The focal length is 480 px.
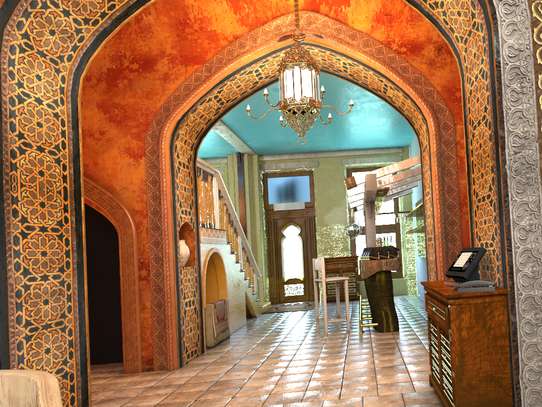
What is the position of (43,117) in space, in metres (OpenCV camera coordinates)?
(-1.80, -0.68, 4.56)

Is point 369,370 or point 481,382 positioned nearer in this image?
point 481,382

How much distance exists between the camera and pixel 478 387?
321 cm

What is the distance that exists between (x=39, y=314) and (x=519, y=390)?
3.71m

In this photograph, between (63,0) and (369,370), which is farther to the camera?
(369,370)

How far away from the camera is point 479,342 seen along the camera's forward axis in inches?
128

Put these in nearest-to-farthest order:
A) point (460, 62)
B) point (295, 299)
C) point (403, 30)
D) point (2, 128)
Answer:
point (2, 128)
point (460, 62)
point (403, 30)
point (295, 299)

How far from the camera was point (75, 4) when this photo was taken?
14.9 feet

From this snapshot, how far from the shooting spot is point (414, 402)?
4055 mm

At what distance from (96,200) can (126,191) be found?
0.39 m

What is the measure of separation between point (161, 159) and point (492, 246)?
15.7 ft

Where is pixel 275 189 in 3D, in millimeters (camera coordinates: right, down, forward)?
(167, -402, 14932)

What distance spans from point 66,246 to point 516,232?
3750 millimetres

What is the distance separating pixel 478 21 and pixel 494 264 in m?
1.95

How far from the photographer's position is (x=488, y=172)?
3.61 meters

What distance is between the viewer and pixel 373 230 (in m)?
8.97

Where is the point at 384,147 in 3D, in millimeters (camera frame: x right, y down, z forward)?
(3307, -1681, 14227)

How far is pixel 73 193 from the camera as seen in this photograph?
16.0ft

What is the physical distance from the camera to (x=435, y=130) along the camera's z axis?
252 inches

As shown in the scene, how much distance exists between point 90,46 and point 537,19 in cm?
389

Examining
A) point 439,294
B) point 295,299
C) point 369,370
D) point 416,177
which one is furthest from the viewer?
point 295,299

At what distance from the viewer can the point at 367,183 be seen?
24.4ft

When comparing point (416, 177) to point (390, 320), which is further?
point (416, 177)
